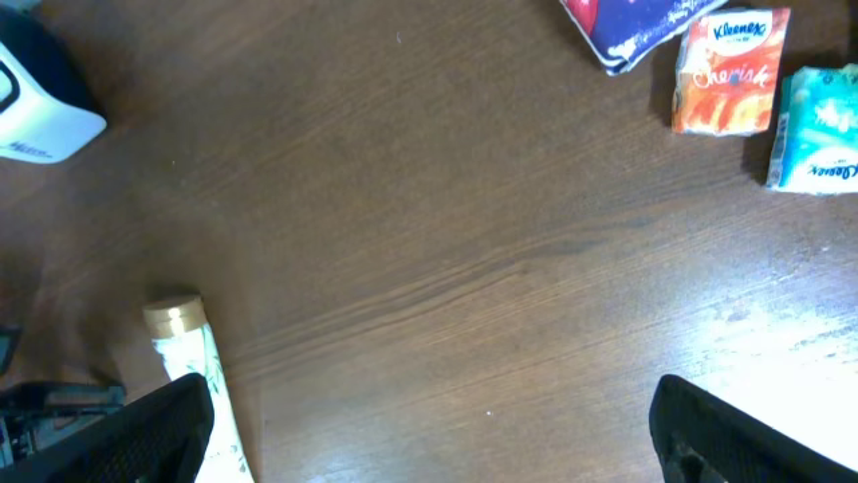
On the horizontal interval spanning the centers of the green packet seen at (x=814, y=152) and the white tube, which end, left or right, is the white tube at?
(1) left
(2) right
Answer: (1) left
Filling the blank in 'the green packet seen at (x=814, y=152) is to the ___ of the white tube', which word makes it true, right or left?
(1) right
(2) left
Answer: (1) right
To drag a selection box from the center of the green packet seen at (x=814, y=152) to the center of the white tube in top-origin pixel coordinates, would the y displacement be positive or negative?
(1) positive
(2) negative
Answer: (1) positive
If you scatter-plot the objects' pixel coordinates on matplotlib's default y-up axes without inverting them, which of the white tube or the green packet seen at (x=814, y=152) is plotted lower?
(1) the white tube
(2) the green packet
Answer: (2) the green packet
